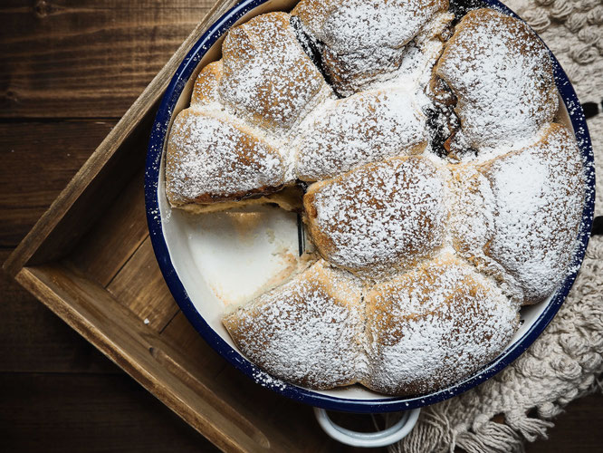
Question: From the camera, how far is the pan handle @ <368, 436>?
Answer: It's about 0.441 m away.

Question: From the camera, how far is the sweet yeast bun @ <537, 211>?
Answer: It's about 0.399 m away.

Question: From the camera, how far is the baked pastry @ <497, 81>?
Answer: It's about 0.396 m away.

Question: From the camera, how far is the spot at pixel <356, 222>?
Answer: It's about 0.393 m away.

